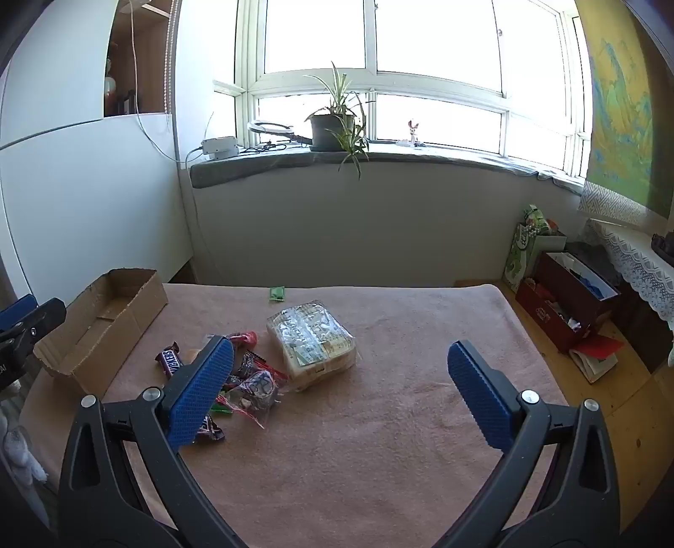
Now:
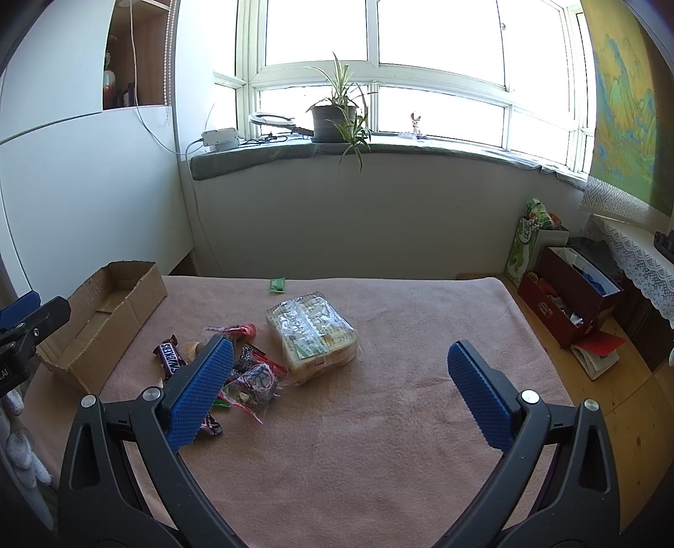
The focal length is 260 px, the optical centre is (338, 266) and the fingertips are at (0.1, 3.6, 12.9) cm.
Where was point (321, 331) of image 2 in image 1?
[320, 339]
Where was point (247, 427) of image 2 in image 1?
[249, 432]
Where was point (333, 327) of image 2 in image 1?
[333, 335]
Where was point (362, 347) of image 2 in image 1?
[361, 354]
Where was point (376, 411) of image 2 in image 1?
[375, 416]
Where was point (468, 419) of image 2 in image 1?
[465, 423]
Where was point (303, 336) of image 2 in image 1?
[303, 344]
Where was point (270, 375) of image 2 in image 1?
[271, 381]
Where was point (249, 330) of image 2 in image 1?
[250, 337]
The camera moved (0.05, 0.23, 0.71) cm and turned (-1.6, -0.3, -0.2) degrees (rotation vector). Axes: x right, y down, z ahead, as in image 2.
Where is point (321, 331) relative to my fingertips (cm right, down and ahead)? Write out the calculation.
In image 1: (320, 339)
Lens distortion: small
Corrected for the turn = (320, 339) rotated by (1.6, 0.3, 0.2) degrees = (321, 331)
Shift in x = 321 - 321 = 0 px, too small to triangulate
Estimated depth ~ 26.7 cm
Right of the camera ~ -1.8 cm
Down from the camera ~ 6.9 cm
Offset = (right, down, depth) - fingertips = (-1.8, 6.9, 26.7) - (0.1, 3.6, 12.9) = (-1.9, 3.3, 13.8) cm
Between the fingers? no
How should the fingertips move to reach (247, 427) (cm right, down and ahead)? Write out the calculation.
In image 1: (249, 432)
Lens distortion: too large to triangulate
Estimated depth ~ 20.7 cm
Right of the camera ~ -8.8 cm
Down from the camera ~ 15.7 cm
Offset = (right, down, depth) - fingertips = (-8.8, 15.7, 20.7) - (0.1, 3.6, 12.9) = (-8.9, 12.1, 7.8) cm
Between the fingers? no
